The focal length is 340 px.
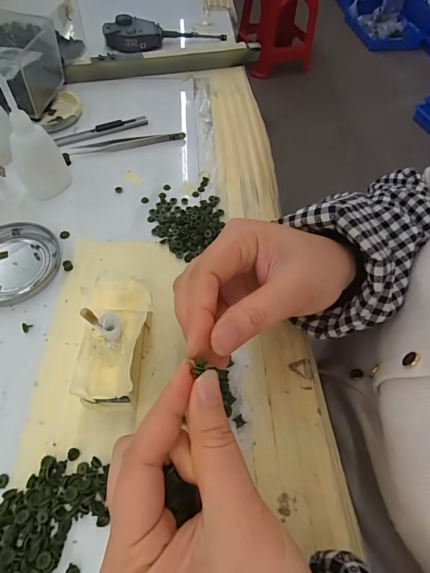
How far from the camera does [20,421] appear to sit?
0.748 ft

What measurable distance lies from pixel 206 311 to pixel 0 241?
0.752 ft

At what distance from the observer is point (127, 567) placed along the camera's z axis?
13.1 cm

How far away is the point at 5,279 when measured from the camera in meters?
0.277

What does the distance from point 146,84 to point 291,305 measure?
41.5cm

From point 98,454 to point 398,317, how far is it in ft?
0.709

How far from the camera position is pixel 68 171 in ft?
1.105

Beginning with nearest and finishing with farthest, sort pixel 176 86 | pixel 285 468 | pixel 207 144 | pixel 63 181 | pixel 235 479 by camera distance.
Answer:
pixel 235 479 → pixel 285 468 → pixel 63 181 → pixel 207 144 → pixel 176 86

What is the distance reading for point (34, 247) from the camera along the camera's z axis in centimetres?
29.3

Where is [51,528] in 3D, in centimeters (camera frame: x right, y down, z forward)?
(-9.1, 13.1, 20.1)

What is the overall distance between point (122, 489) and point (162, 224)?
220 millimetres

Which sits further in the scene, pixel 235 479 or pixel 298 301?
pixel 298 301

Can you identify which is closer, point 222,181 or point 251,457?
point 251,457

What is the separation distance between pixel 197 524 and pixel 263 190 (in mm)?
283

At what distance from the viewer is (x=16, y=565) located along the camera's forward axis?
190mm

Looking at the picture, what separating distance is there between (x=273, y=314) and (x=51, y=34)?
455 millimetres

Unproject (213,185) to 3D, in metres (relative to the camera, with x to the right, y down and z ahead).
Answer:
(-0.003, -0.107, 0.344)

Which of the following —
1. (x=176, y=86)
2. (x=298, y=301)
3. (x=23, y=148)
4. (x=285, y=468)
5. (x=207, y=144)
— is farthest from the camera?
(x=176, y=86)

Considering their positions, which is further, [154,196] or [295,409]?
[154,196]

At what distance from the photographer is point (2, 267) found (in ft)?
0.930

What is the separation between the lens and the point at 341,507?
21.8 centimetres

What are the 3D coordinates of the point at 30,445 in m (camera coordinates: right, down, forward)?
(-0.116, 0.097, 0.221)

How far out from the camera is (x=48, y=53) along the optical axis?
40.6cm
